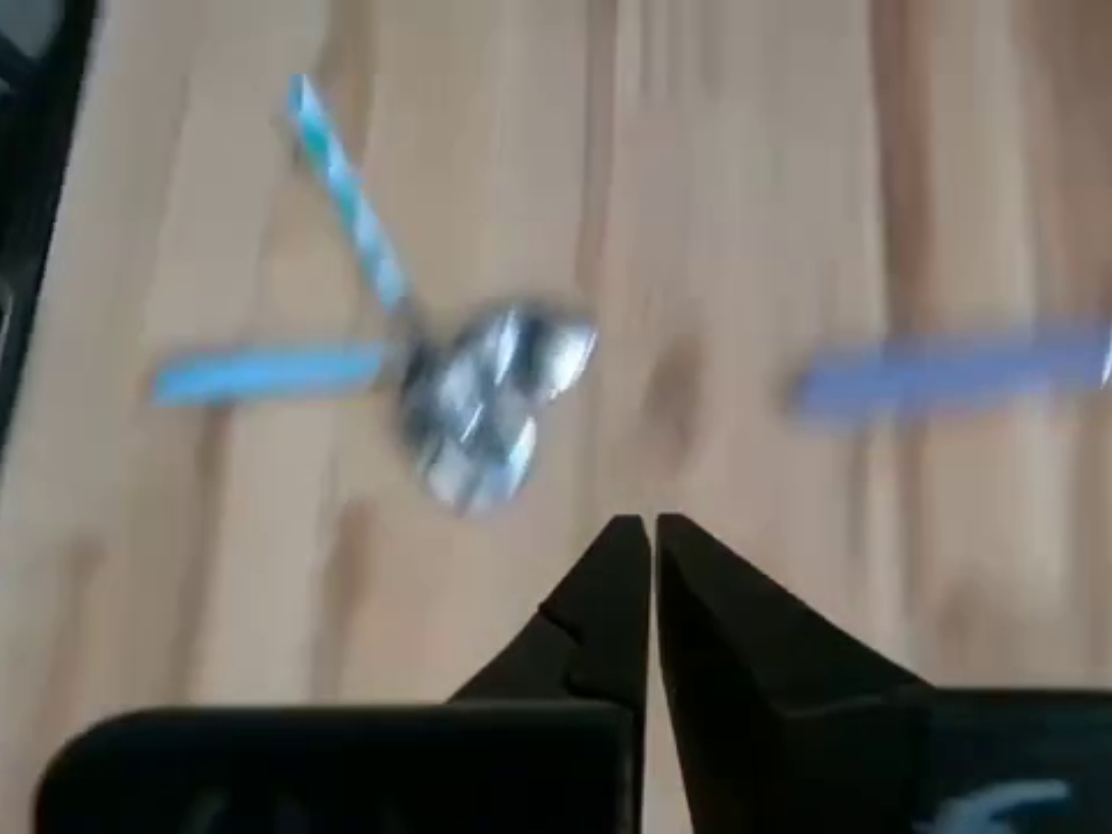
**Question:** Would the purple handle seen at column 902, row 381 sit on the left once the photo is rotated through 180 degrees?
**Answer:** Yes

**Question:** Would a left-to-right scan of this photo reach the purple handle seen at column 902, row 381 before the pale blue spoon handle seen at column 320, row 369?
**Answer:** No

